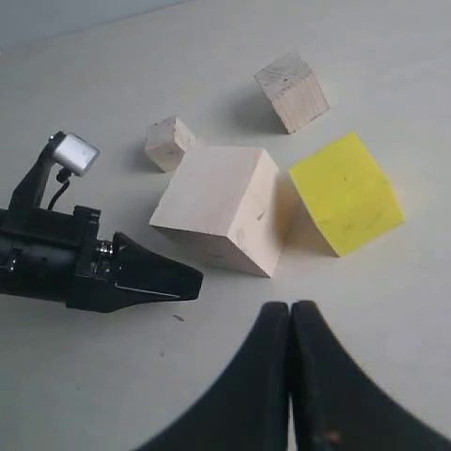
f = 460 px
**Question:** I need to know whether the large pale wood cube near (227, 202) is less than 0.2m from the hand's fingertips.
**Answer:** No

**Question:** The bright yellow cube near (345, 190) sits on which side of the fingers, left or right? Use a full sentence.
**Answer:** To grasp the bright yellow cube near (345, 190), the jaws have to slide right.

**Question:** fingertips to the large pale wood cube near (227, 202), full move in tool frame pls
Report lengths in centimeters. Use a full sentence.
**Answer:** The TCP reaches the large pale wood cube near (227, 202) after a tool-frame translation of 4.1cm left, 4.5cm down and 23.1cm forward.

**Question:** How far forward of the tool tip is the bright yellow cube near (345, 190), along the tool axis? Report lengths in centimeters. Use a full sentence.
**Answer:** The approach depth from the fingertips to the bright yellow cube near (345, 190) is about 22.1cm.

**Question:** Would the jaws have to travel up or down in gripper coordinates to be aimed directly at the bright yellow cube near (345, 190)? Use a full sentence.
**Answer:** In the gripper's frame, the vertical direction toward the bright yellow cube near (345, 190) is down.

